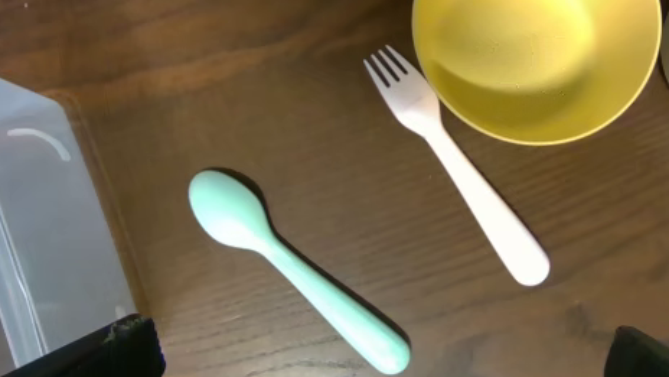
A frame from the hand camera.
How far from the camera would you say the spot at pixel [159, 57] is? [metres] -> About 0.281 metres.
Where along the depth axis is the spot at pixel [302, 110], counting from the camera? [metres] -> Roughly 0.272 metres.
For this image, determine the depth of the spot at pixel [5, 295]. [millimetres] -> The spot at pixel [5, 295] sits about 180 millimetres away.
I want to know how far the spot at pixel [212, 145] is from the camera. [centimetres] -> Its depth is about 27.7 centimetres.
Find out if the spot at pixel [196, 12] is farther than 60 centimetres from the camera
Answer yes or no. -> no
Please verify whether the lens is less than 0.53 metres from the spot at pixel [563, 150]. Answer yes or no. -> yes
